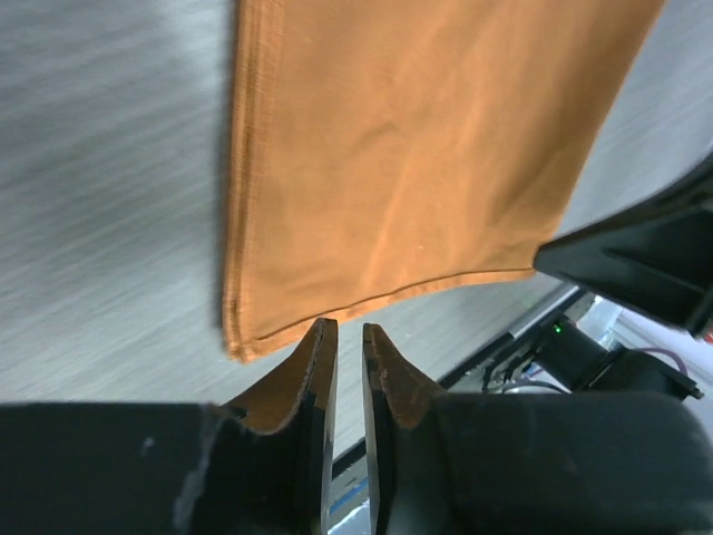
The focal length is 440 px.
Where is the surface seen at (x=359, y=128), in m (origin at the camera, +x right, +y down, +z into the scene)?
(0.001, -0.055, 0.172)

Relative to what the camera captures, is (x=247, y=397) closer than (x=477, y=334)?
Yes

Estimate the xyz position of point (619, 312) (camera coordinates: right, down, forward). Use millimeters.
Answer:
(462, 75, 764)

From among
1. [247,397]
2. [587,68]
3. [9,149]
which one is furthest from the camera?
[587,68]

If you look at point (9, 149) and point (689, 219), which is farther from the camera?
point (689, 219)

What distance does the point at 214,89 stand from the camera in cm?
13.0

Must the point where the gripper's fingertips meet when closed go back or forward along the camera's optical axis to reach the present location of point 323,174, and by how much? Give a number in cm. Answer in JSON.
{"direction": "forward", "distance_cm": 2.5}

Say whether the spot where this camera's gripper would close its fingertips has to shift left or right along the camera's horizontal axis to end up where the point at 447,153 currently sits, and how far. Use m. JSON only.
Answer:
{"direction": "right", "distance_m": 0.048}

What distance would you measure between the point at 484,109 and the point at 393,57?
7.1 centimetres

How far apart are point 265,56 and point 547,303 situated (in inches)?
16.98

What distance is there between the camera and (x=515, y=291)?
0.393 metres

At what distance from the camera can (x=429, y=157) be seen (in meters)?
0.209

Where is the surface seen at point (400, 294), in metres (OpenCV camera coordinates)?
(0.026, 0.015, 0.264)

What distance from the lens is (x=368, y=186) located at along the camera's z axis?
0.195 meters

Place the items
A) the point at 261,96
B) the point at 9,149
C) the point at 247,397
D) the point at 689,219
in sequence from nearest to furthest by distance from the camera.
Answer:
the point at 247,397, the point at 9,149, the point at 261,96, the point at 689,219

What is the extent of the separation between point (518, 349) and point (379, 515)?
445 mm

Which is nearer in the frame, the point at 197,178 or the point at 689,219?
the point at 197,178

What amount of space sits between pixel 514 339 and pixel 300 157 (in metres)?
0.369

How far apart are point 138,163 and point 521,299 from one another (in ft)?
1.210

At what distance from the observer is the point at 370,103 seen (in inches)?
6.59

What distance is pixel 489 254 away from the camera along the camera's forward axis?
0.311m

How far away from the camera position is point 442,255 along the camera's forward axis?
27.2 cm

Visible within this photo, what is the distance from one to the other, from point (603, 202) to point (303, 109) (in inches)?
13.74

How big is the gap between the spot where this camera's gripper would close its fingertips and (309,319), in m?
0.077

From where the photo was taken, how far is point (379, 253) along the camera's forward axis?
0.230 m

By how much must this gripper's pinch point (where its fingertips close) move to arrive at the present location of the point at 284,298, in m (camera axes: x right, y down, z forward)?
(-0.031, -0.005, 0.054)

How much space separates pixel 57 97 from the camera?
10.7 centimetres
